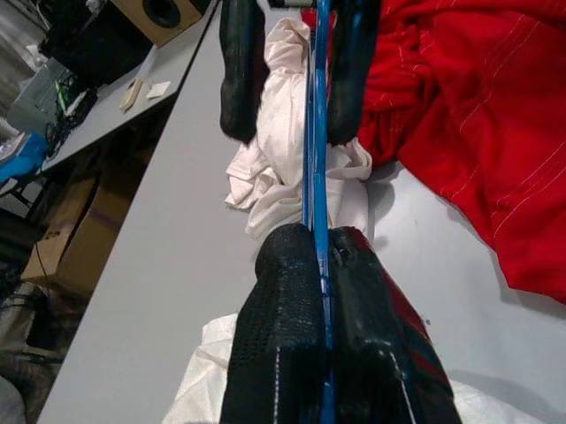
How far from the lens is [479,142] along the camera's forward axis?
30.3 centimetres

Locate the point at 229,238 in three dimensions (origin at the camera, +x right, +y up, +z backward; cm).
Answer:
(-7.4, -3.5, -47.6)

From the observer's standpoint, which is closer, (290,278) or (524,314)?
(290,278)

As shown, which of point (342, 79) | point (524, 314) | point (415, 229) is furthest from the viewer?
point (415, 229)

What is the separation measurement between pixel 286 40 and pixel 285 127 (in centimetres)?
16.9

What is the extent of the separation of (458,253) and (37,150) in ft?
4.918

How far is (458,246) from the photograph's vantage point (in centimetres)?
29.5

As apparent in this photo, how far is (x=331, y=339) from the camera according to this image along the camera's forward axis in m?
0.065

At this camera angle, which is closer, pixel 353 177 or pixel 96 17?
pixel 353 177

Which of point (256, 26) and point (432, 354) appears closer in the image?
point (432, 354)

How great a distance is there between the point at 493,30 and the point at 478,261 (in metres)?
0.225

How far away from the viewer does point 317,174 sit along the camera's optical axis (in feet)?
0.319

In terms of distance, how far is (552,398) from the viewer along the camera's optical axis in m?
0.214

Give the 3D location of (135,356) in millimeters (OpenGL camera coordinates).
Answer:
(-198, -192, -471)

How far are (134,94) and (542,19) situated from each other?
1.020 metres

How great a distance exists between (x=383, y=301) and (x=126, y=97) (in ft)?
3.844

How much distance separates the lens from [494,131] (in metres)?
0.304

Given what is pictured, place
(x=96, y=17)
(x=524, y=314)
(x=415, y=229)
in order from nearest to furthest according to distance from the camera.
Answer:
(x=524, y=314)
(x=415, y=229)
(x=96, y=17)

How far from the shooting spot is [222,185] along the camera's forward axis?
1.791 ft

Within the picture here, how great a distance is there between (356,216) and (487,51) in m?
0.198

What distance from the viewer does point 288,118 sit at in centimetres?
41.8

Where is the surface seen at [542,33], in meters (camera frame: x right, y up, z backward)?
(0.228, 0.159, -0.314)

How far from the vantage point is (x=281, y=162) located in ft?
1.307
